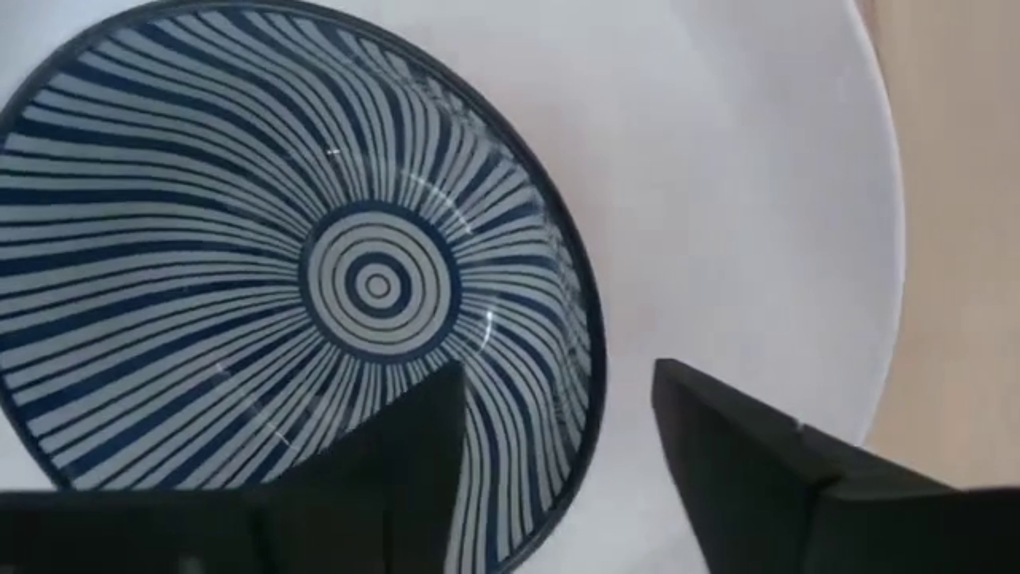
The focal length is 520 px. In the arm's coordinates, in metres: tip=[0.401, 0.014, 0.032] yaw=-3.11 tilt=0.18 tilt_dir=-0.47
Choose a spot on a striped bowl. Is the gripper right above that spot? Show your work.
Striped bowl: pixel (289, 233)
Going straight down, the gripper lands at: (559, 377)
Offset right in the image ≈ -0.072 m
Offset up in the image ≈ 0.024 m
Image right, in the arm's axes = (cos(yaw), sin(yaw)) = (cos(-3.11), sin(-3.11)) = (-1.000, -0.032)
Image up, in the arm's axes = (-sin(yaw), cos(yaw)) = (0.032, -1.000)
Move = offset right * image right + offset up * image up = -0.072 * (-1.000, -0.032) + 0.024 * (0.032, -1.000) = (0.073, -0.022) m
New position = tip + move = (0.401, 0.014) + (0.073, -0.022) = (0.474, -0.008) m
Length of the move = sqrt(0.073^2 + (-0.022)^2) = 0.076 m
Lined up (within 0.02 m)? 0.076 >= 0.02, so no
